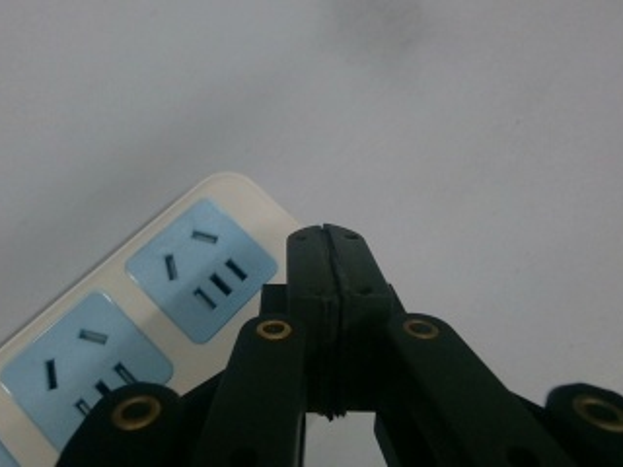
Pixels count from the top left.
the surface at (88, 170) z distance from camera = 15.9 centimetres.
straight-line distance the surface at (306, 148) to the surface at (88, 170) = 8.8 centimetres.
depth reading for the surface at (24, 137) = 15.8 centimetres.
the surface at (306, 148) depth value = 17.9 centimetres.
